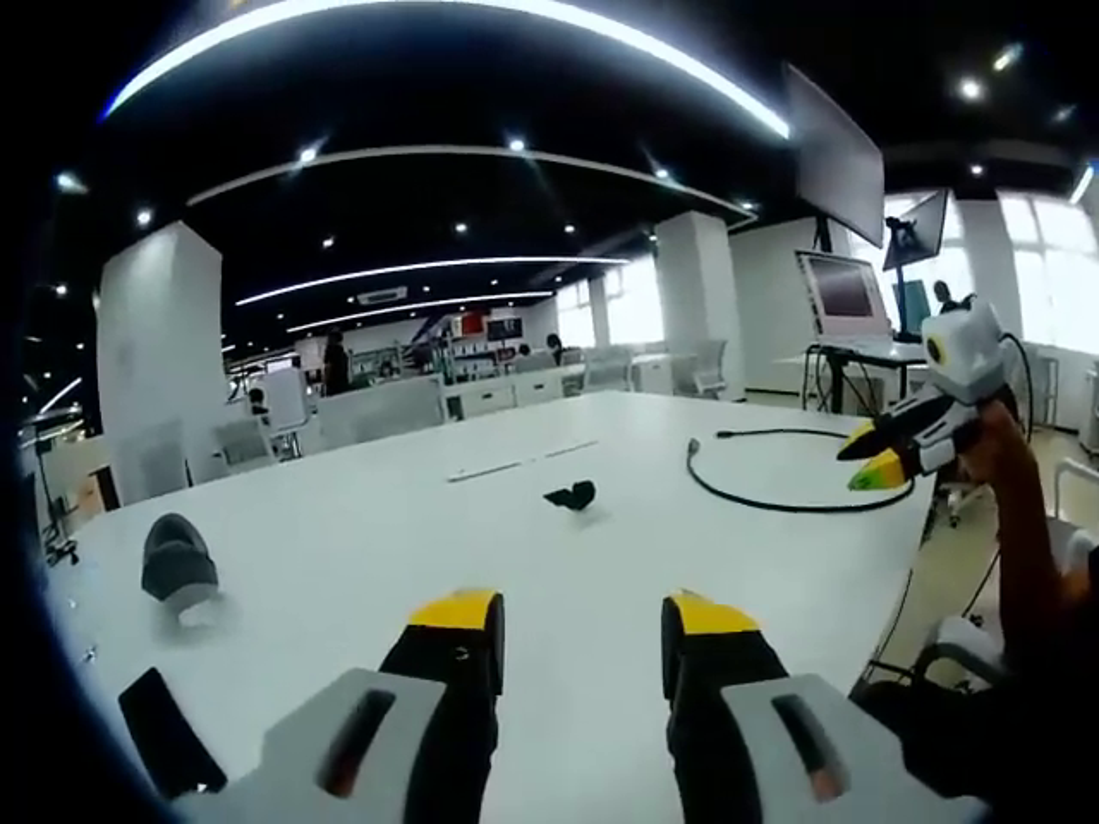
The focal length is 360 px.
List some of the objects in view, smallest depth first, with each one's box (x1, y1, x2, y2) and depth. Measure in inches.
1. black plastic part: [544, 481, 596, 512], 16.1 in
2. office chair: [584, 347, 632, 393], 111.5 in
3. office chair: [694, 340, 726, 400], 137.9 in
4. black monitor: [488, 318, 524, 342], 208.6 in

